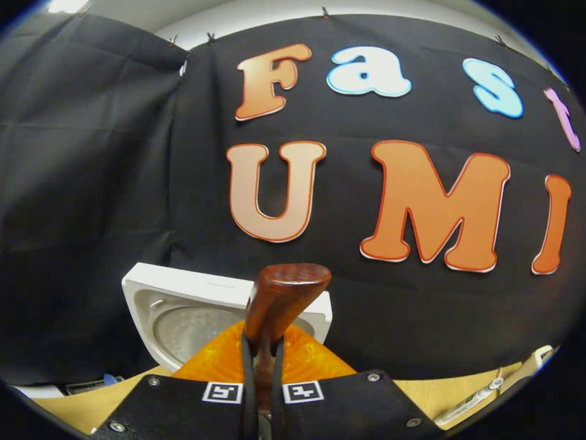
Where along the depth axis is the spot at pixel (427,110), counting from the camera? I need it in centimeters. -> 45.9
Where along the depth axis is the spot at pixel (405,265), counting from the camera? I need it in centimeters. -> 50.6
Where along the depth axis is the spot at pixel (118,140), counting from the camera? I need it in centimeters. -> 69.0
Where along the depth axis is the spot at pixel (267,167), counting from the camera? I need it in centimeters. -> 60.8
